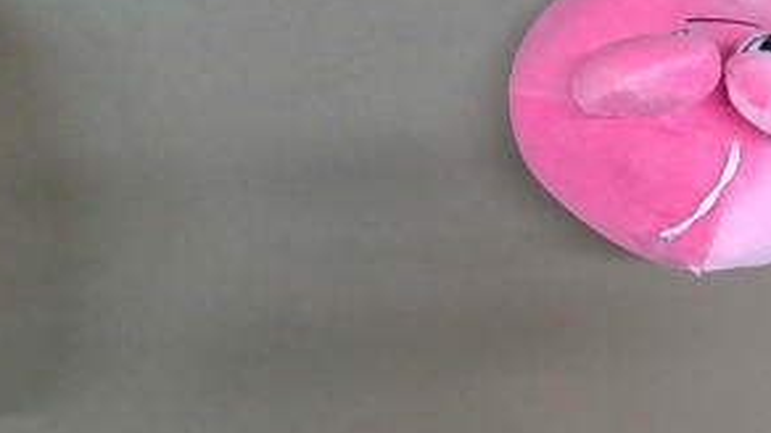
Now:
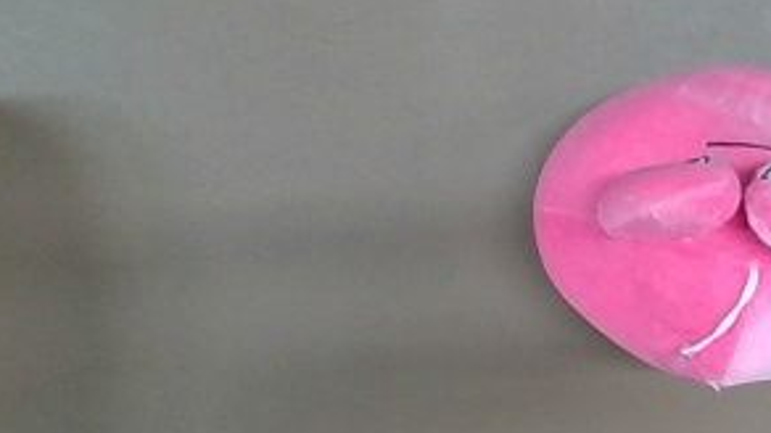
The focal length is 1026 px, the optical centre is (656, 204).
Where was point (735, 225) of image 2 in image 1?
[715, 101]
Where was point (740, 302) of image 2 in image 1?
[721, 181]
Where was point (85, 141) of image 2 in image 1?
[41, 29]
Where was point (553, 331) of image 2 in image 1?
[531, 221]
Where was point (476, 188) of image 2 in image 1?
[450, 75]
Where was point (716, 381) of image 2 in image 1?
[697, 266]
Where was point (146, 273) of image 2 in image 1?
[111, 166]
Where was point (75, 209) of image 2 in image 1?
[34, 101]
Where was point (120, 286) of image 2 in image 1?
[85, 180]
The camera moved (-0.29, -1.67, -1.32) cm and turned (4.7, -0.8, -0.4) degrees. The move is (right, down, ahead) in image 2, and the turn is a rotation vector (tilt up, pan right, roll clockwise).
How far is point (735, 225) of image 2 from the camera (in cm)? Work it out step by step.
Match in image 1: (715, 101)
Lens distortion: small
Without the rotation = (715, 101) rotated by (-4.7, 0.8, 0.4) degrees = (729, 186)
Disparity in y = 186 - 225 = -39 px
Pixels from centre = 186 - 204 = -18 px
Depth = (focal length * move down - pixels from centre * move ahead) / disparity = (1026 * (-1.67) - (-18) * (-1.32)) / (-39) = (-1713.42 - 23.76) / (-39) = -1737.18 / (-39) = 44.5 cm
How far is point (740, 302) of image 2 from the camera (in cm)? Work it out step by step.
Match in image 1: (721, 181)
Lens distortion: small
Without the rotation = (721, 181) rotated by (-4.7, 0.8, 0.4) degrees = (735, 266)
Disparity in y = 266 - 302 = -36 px
Pixels from centre = 266 - 204 = 62 px
Depth = (focal length * move down - pixels from centre * move ahead) / disparity = (1026 * (-1.67) - 62 * (-1.32)) / (-36) = (-1713.42 - (-81.84)) / (-36) = -1631.58 / (-36) = 45.3 cm
